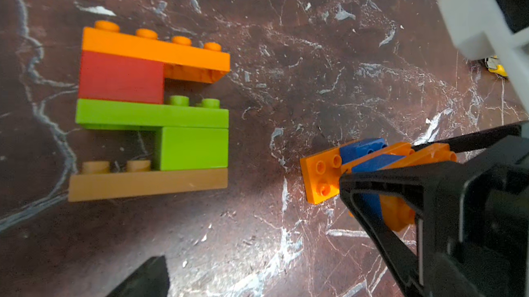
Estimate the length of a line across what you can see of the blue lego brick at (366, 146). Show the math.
Real size ≈ 3.6 cm
Edges: (340, 156), (384, 140)
Size in the image = √((384 - 340)² + (156 - 140)²) = 47 px
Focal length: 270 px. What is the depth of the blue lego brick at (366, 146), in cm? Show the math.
Distance from the camera = focal length · real size / size in the image = 270 · 3.6 / 47 = 20.7 cm
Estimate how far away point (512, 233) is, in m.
0.09
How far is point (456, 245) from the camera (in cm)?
9.9
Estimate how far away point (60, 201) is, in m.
0.13
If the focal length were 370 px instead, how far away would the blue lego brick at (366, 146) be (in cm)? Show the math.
Distance from the camera = focal length · real size / size in the image = 370 · 3.6 / 47 = 28.3 cm
